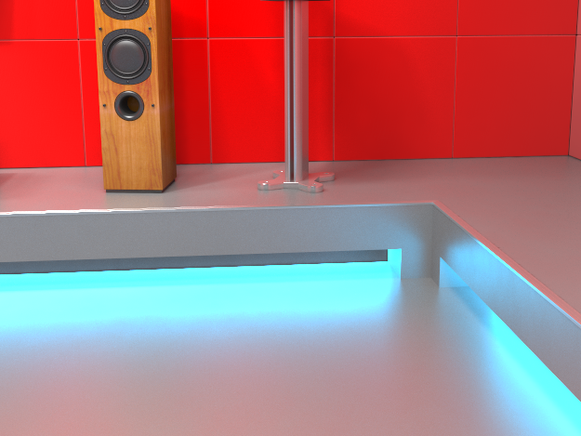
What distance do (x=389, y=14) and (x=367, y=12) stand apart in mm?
87

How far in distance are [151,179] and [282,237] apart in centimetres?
51

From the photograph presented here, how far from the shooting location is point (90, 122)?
3241mm

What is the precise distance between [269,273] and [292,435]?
1.08 metres

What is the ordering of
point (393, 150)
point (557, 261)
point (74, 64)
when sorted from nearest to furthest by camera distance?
1. point (557, 261)
2. point (74, 64)
3. point (393, 150)

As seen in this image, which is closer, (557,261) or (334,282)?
(557,261)

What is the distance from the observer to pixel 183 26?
3.19 m

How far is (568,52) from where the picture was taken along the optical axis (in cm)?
336

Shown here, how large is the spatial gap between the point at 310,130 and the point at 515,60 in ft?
2.90

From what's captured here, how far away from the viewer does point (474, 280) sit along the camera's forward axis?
7.36 feet

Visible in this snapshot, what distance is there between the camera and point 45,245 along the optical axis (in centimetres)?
254

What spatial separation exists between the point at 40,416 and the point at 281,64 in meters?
1.87

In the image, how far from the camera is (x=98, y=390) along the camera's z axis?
1.90 meters

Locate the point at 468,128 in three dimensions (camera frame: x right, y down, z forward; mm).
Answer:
(737, -369, 3399)

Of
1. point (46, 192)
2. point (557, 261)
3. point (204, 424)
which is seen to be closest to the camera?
point (204, 424)

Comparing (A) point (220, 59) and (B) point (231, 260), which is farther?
(A) point (220, 59)

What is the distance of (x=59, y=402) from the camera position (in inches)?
72.7

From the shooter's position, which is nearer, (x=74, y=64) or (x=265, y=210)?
(x=265, y=210)

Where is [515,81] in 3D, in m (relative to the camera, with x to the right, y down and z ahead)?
(0.92, -0.56, 3.37)

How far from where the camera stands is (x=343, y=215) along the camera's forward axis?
2612mm

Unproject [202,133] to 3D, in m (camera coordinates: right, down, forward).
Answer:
(-0.35, -0.34, 3.30)

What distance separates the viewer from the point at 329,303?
8.07 ft

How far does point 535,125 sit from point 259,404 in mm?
2089
